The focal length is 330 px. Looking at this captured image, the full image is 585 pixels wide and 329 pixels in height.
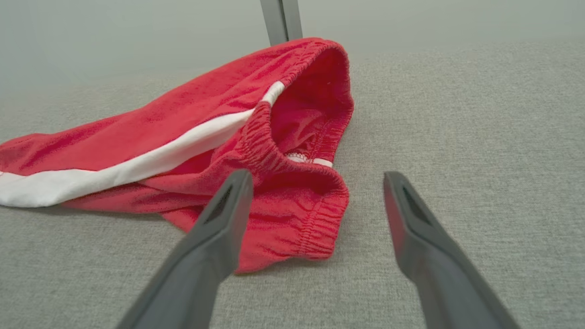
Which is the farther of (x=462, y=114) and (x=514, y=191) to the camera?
(x=462, y=114)

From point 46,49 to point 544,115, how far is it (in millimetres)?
1005

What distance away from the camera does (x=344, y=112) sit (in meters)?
0.260

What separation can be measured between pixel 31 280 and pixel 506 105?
1.208ft

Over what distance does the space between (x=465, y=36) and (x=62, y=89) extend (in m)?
0.718

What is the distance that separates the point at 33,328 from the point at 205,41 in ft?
2.160

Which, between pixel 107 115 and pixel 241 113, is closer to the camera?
pixel 241 113

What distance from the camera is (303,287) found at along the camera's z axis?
0.586 feet

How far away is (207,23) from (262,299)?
0.674 metres

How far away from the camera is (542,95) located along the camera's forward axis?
0.268m

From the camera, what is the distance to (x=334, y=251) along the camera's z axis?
190mm

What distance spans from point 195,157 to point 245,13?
57.1cm

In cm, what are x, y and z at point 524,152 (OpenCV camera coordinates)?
(16.0, -0.8, 22.1)

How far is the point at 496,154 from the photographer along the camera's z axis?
22.4cm

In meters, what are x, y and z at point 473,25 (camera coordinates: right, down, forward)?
(0.361, -0.276, 0.633)

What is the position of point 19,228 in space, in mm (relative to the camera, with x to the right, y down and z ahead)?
(-206, 49, 255)

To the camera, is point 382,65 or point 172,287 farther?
point 382,65

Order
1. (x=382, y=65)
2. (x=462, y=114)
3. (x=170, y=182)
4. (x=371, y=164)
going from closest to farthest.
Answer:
(x=170, y=182), (x=371, y=164), (x=462, y=114), (x=382, y=65)

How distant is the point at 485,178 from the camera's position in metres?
0.209

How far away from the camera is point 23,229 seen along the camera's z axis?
25.4 cm

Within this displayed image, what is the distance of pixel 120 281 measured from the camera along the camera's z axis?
0.203m

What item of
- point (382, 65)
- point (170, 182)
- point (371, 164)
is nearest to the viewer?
point (170, 182)

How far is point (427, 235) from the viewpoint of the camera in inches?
3.08
